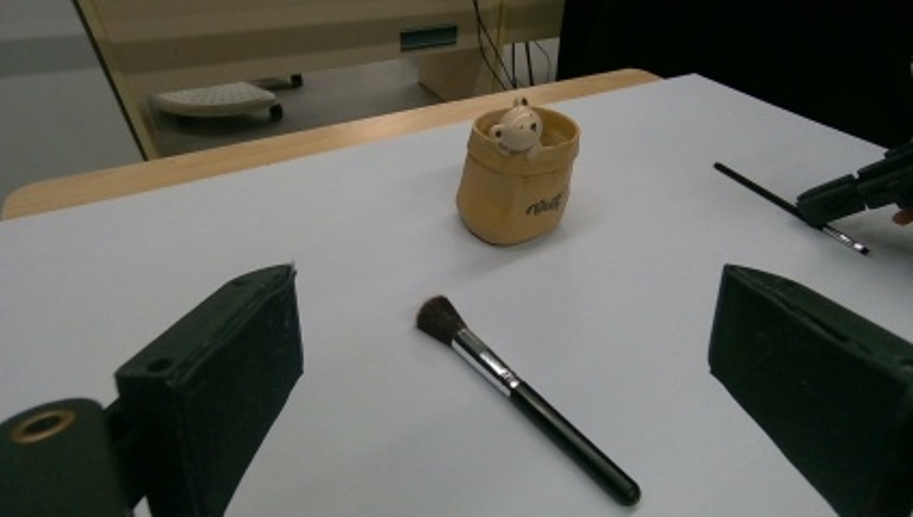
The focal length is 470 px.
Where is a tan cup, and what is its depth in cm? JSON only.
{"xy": [511, 197], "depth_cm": 31.8}
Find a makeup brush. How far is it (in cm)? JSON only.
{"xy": [438, 319], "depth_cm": 27.2}
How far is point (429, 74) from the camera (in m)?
2.135
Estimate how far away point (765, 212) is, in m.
0.400
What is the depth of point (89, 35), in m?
1.083
